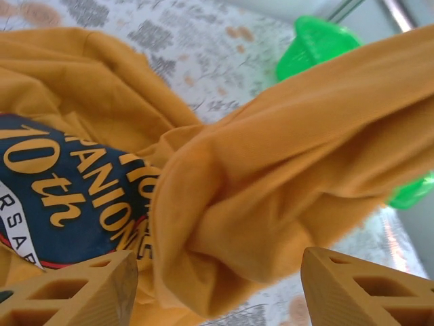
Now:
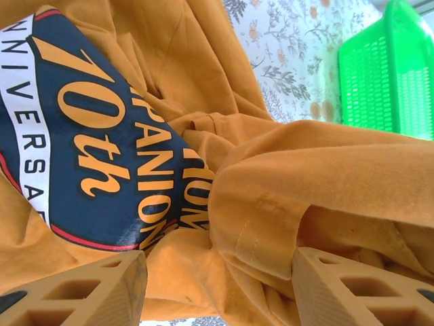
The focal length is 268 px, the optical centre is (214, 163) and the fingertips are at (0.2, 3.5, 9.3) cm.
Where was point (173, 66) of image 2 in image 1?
[120, 126]
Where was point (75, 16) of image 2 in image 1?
[24, 113]
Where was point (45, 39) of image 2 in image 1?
out of view
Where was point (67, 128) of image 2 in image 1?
[22, 180]
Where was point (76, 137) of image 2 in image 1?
[33, 185]
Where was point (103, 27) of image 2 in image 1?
[47, 112]
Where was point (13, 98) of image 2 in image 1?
out of view
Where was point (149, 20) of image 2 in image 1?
[90, 98]
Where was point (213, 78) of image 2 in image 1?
[156, 124]
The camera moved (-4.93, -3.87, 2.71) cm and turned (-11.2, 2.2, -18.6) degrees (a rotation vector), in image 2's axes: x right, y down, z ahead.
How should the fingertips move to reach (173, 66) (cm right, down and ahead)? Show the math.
In image 1: (120, 126)
Lens distortion: small
Without the rotation = (120, 126) rotated by (11.2, -2.2, 18.6) degrees = (129, 38)
Disparity in x = 129 − 173 = -44 px
Pixels from centre = 129 − 214 = -85 px
Depth = (focal length × move right − pixels from centre × move ahead) ÷ disparity = (268 × (-4.93) − (-85) × 2.71) ÷ (-44) = (-1321.24 − (-230.35)) ÷ (-44) = -1090.89 ÷ (-44) = 24.8 cm
Right of the camera = (x − centre x) × depth ÷ focal length = (173 − 214) × 24.8 ÷ 268 = -3.8 cm
Down from the camera = (y − centre y) × depth ÷ focal length = (66 − 163) × 24.8 ÷ 268 = -9.0 cm
From the fingertips = (right, down, depth) − fingertips = (-3.8, -9.0, 24.8) − (0.2, 3.5, 9.3) = (-4.0, -12.5, 15.5) cm
Between the fingers? no
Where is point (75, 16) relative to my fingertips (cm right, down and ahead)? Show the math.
In image 1: (24, 113)
Lens distortion: small
Without the rotation = (24, 113) rotated by (11.2, -2.2, 18.6) degrees = (29, -14)
Disparity in x = 29 − 75 = -46 px
Pixels from centre = 29 − 214 = -185 px
Depth = (focal length × move right − pixels from centre × move ahead) ÷ disparity = (268 × (-4.93) − (-185) × 2.71) ÷ (-46) = (-1321.24 − (-501.35)) ÷ (-46) = -819.89 ÷ (-46) = 17.8 cm
Right of the camera ≈ -9.3 cm
Down from the camera ≈ -9.9 cm
From the fingertips = (right, down, depth) − fingertips = (-9.3, -9.9, 17.8) − (0.2, 3.5, 9.3) = (-9.5, -13.4, 8.5) cm
Between the fingers? no
